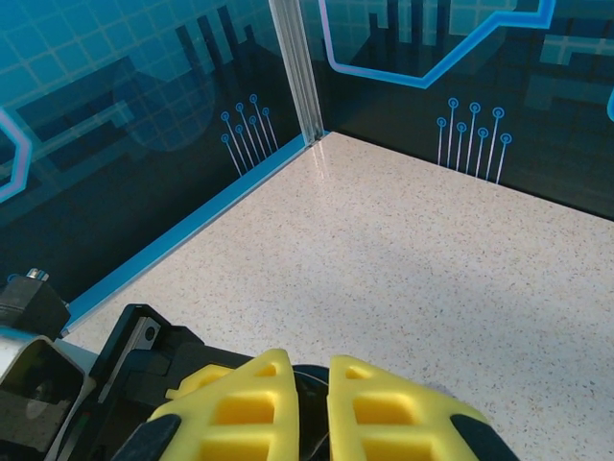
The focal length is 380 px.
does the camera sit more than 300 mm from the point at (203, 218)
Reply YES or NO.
YES.
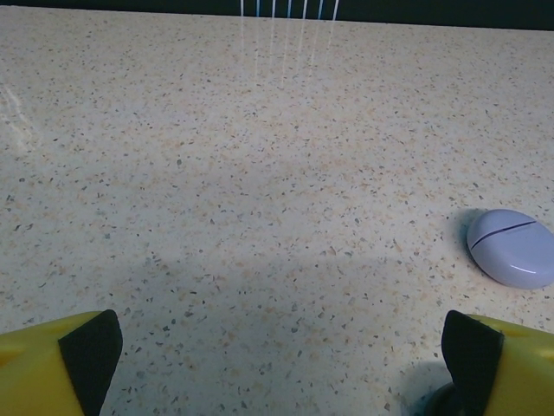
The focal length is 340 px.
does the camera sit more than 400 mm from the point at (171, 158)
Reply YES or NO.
NO.
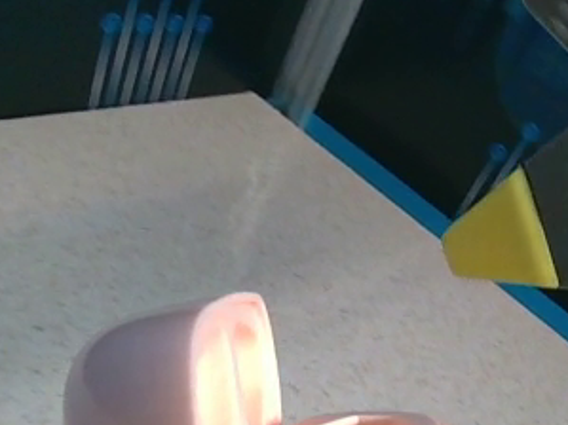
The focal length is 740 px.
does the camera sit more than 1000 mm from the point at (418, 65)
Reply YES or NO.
NO.
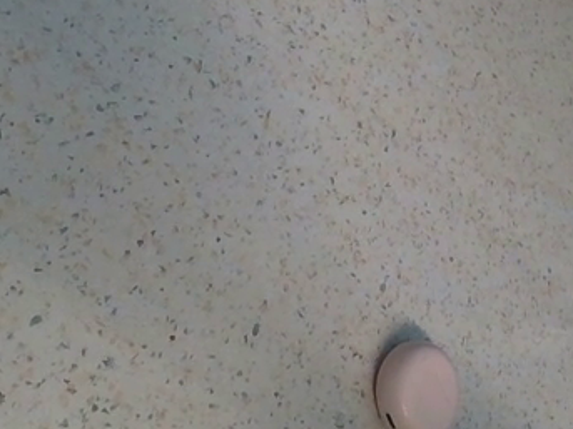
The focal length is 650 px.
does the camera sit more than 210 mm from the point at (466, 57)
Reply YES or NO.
YES.
